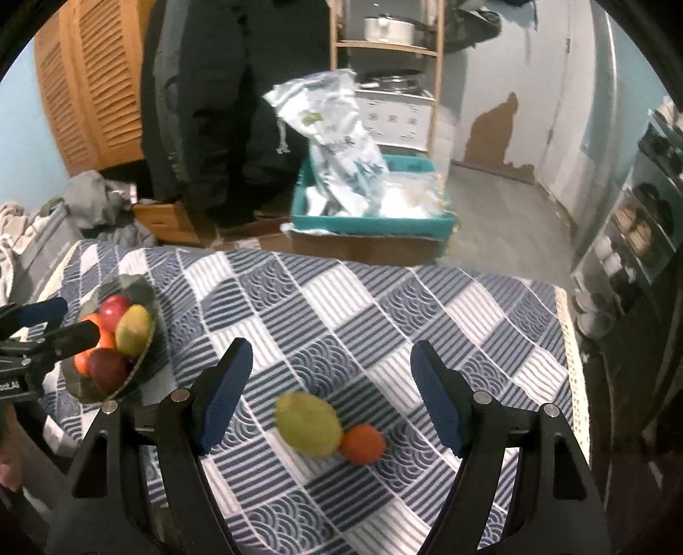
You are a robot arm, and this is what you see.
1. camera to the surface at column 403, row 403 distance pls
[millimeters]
288
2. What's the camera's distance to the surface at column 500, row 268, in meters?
0.907
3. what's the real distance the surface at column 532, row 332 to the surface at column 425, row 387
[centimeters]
35.5
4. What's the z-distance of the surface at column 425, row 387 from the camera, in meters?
0.094
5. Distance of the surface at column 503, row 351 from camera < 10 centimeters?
Nope
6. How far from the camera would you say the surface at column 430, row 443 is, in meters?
0.249
